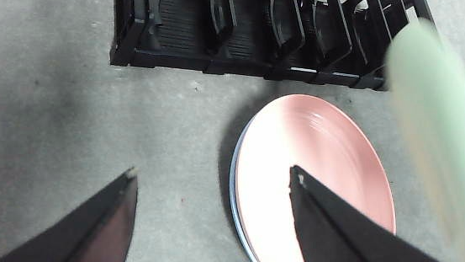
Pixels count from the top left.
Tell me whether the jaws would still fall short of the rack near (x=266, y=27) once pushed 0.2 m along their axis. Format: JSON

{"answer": true}

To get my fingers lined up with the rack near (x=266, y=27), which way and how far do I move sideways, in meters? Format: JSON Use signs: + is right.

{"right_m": 0.060}

